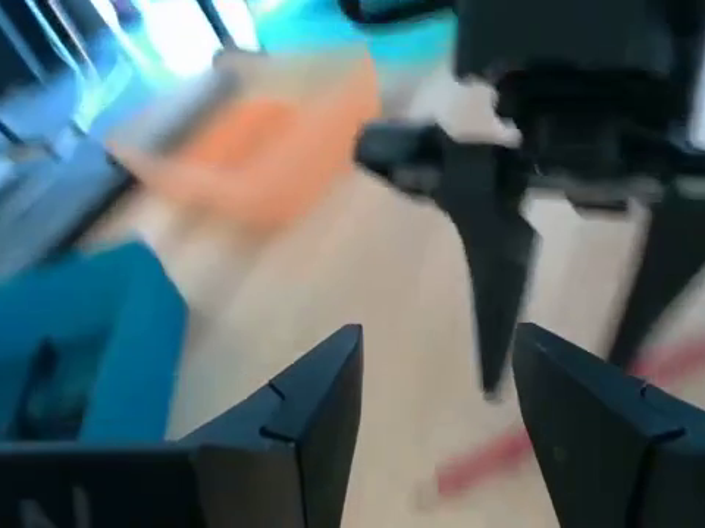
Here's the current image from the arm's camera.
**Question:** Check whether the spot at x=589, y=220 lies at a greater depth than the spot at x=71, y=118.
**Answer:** no

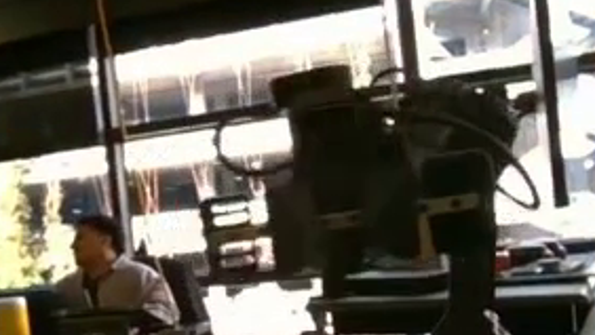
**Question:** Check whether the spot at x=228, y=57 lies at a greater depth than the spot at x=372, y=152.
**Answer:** yes

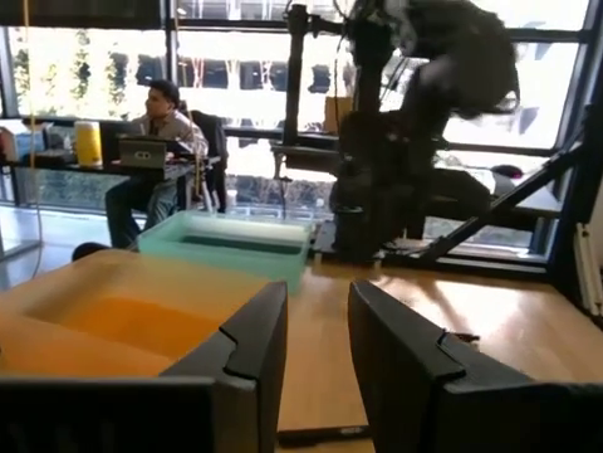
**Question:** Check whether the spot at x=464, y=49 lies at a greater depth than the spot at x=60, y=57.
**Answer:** no

